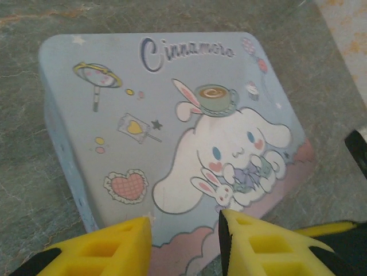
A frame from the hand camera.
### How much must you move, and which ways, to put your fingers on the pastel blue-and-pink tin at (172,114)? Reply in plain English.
Seen from the gripper's frame, the fingertips reach the pastel blue-and-pink tin at (172,114) by moving 1 cm to the left, 3 cm up and 5 cm forward.

